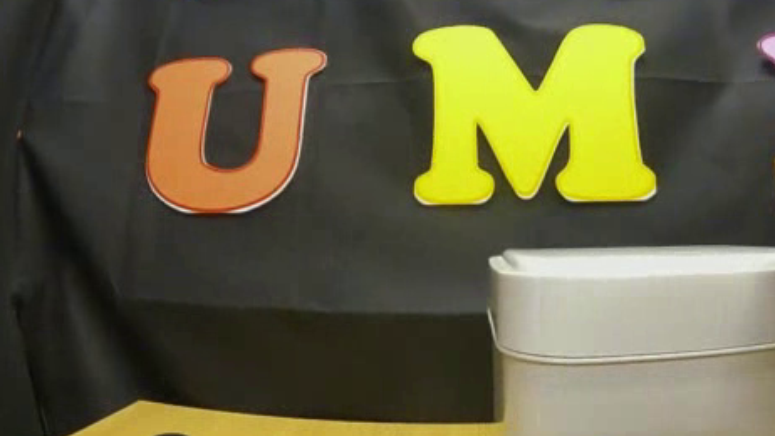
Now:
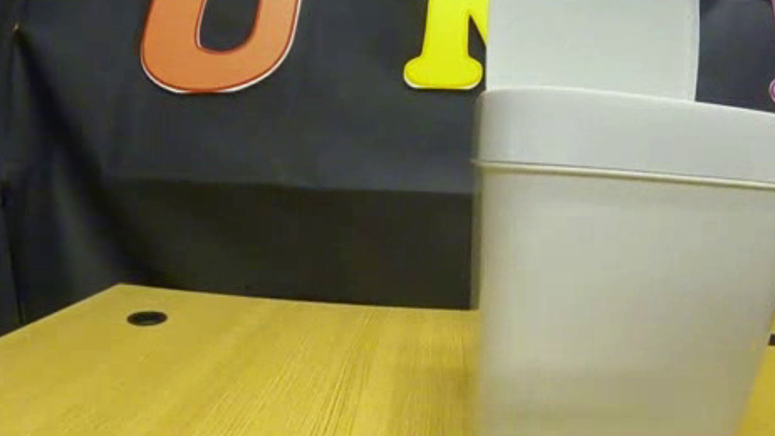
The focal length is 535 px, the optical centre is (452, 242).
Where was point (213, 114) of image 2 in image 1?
[224, 235]
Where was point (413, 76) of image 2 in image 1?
[423, 192]
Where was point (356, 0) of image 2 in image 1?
[360, 110]
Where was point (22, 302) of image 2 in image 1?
[45, 418]
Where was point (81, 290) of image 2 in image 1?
[103, 408]
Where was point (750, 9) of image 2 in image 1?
[760, 88]
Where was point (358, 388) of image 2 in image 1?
out of view
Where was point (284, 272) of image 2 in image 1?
[306, 393]
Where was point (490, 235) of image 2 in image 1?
[512, 418]
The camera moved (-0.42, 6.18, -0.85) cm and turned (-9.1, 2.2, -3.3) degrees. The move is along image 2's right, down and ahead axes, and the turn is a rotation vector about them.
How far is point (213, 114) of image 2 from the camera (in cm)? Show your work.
Same point in image 1: (224, 235)
Lens distortion: too large to triangulate
Depth ≈ 67.6 cm
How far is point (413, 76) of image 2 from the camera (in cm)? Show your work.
Same point in image 1: (423, 192)
Lens distortion: too large to triangulate
Depth ≈ 70.0 cm
